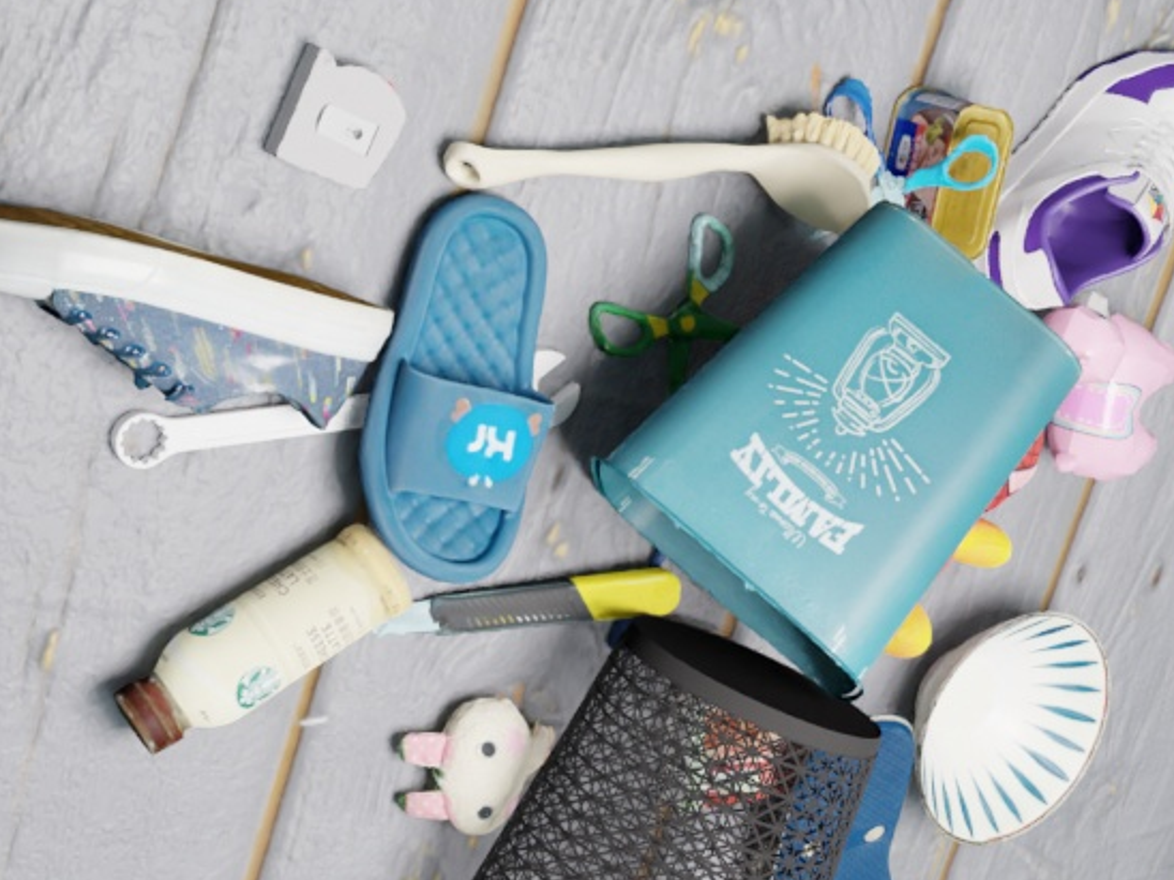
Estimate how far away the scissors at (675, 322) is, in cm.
117.2
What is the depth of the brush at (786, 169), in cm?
111.1
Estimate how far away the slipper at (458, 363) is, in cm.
106.5
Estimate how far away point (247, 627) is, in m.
1.03
